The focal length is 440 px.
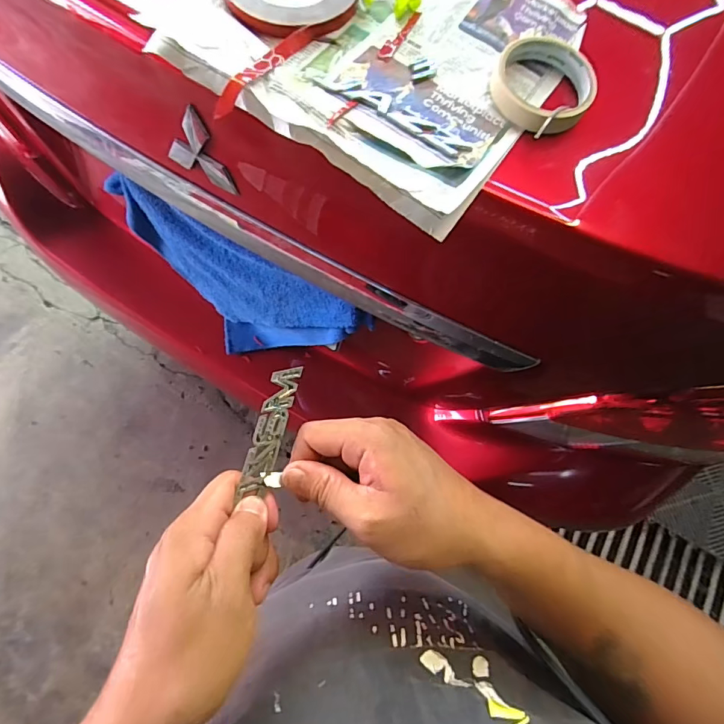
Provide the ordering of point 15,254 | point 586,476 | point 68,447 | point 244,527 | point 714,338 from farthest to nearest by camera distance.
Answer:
point 15,254
point 68,447
point 586,476
point 714,338
point 244,527

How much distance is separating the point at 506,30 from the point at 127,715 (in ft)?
1.911

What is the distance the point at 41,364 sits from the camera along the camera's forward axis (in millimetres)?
1404

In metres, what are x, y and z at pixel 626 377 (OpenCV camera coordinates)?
(0.419, 0.024, 0.698)

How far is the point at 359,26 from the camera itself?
413 mm

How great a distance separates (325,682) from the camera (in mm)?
257

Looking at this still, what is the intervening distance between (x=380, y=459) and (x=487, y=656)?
0.487 feet

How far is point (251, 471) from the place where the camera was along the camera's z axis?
275 mm

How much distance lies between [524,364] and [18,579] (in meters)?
1.385

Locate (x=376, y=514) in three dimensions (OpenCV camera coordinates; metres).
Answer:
(0.008, 0.086, 0.248)

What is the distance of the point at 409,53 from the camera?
1.336 feet

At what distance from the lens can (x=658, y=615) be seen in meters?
0.270

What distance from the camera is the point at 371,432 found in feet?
0.878

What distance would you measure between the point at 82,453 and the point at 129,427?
0.143 meters

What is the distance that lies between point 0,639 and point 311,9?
5.012 feet

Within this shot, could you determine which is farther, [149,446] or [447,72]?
[149,446]

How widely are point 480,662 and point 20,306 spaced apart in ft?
5.719

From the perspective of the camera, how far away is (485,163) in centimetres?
36.5

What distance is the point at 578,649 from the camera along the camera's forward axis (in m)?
0.274

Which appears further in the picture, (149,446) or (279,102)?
(149,446)

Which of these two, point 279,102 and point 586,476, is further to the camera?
point 586,476

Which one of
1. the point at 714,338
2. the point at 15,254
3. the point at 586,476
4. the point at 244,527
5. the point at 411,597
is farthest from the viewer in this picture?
the point at 15,254

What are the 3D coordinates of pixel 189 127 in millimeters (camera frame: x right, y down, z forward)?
(-177, -240, 451)
